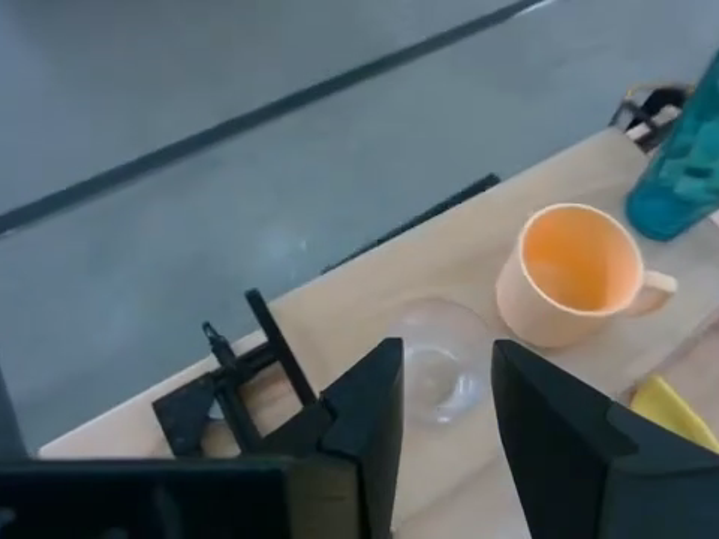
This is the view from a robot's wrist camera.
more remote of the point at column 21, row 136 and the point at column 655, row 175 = The point at column 21, row 136.
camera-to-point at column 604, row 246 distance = 1 foot.
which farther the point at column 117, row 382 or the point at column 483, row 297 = The point at column 117, row 382.
